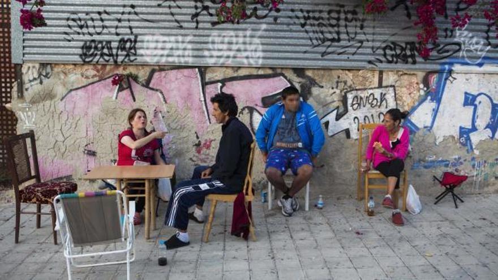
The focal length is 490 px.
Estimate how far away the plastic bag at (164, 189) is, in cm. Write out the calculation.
Opposite edges: (165, 177), (165, 201)
Real span ≈ 29.3 cm
Span in the image = 201 − 177 = 24 px
Depth = focal length × real span / span in the image = 490 × 29.3 / 24 = 598.2 cm
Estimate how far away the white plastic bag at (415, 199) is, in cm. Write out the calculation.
Opposite edges: (409, 184), (417, 213)
Real span ≈ 39.3 cm
Span in the image = √((417 − 409)² + (213 − 184)²) = 30 px
Depth = focal length × real span / span in the image = 490 × 39.3 / 30 = 641.9 cm
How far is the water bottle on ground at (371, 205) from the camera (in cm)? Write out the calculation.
Opposite edges: (371, 196), (370, 216)
Real span ≈ 25.3 cm
Span in the image = √((371 − 370)² + (216 − 196)²) = 20 px
Depth = focal length × real span / span in the image = 490 × 25.3 / 20 = 619.9 cm
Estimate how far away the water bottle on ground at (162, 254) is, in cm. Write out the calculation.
Opposite edges: (162, 239), (162, 266)
Real span ≈ 26.5 cm
Span in the image = 266 − 239 = 27 px
Depth = focal length × real span / span in the image = 490 × 26.5 / 27 = 480.9 cm
